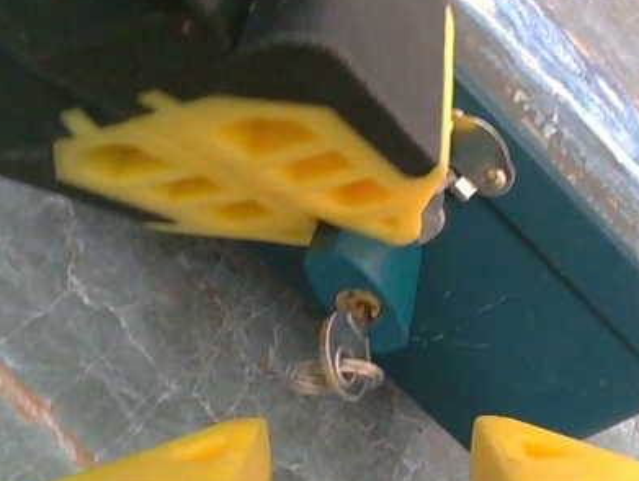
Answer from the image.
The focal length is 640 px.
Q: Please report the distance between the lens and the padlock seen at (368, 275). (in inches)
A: About 4.2 inches.
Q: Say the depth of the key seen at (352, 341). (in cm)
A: Looks like 11.1 centimeters.
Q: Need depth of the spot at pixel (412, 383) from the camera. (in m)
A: I'd estimate 0.184 meters.
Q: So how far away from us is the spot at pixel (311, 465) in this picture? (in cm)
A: About 19.5 centimeters.
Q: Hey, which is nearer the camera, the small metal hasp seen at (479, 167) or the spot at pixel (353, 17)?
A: The closer one is the spot at pixel (353, 17).
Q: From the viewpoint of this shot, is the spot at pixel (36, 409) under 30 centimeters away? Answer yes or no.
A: Yes
